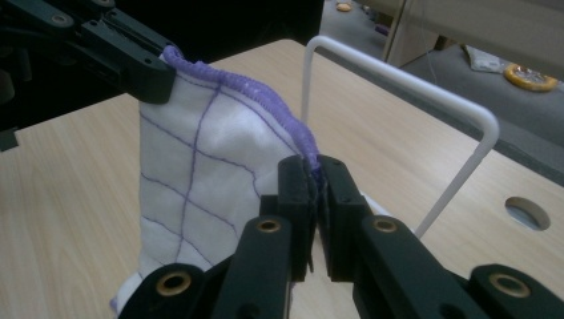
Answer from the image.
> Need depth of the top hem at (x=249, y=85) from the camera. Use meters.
0.122
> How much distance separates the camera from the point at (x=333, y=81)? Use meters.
0.548
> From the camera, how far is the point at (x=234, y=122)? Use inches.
5.1
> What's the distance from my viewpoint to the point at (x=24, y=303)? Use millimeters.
273
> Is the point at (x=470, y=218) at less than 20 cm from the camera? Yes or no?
No
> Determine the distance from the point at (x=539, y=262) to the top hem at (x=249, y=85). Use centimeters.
38.1
